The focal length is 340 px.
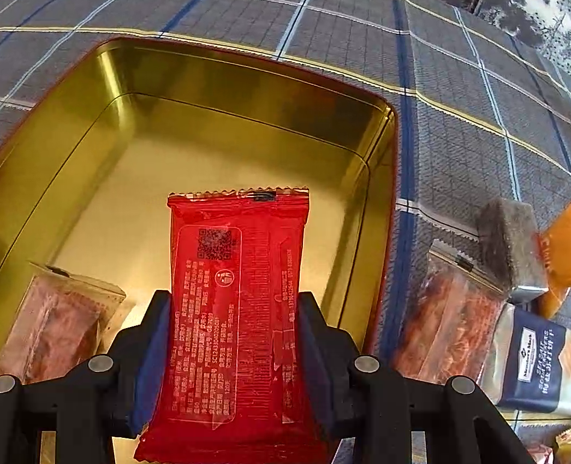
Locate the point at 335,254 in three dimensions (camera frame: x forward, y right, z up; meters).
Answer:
(0.171, 0.026, -0.011)

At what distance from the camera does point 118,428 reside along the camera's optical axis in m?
0.060

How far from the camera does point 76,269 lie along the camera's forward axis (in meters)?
0.145

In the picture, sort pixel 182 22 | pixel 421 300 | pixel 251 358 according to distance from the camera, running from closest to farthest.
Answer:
1. pixel 251 358
2. pixel 421 300
3. pixel 182 22

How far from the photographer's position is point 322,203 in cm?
18.3

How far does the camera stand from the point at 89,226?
0.156 m

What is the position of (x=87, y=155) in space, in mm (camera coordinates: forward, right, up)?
(174, -118, 46)

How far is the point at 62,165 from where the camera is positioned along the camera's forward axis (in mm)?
163

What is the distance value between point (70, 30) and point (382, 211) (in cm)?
32.8

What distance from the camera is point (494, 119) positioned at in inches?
9.90

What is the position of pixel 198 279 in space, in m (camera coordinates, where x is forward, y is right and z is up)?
(0.120, -0.032, -0.018)

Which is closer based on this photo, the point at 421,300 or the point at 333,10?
the point at 421,300

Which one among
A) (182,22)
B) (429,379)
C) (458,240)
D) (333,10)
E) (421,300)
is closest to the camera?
(429,379)

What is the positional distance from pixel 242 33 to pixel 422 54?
0.570 ft

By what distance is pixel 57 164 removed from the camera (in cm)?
15.8

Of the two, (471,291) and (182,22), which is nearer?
(471,291)

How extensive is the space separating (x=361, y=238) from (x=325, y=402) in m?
0.105

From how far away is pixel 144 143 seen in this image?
7.19 inches

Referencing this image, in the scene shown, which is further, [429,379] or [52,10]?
[52,10]

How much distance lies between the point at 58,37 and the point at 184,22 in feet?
0.430

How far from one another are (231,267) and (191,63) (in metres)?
0.121

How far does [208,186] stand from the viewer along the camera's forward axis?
0.580 ft
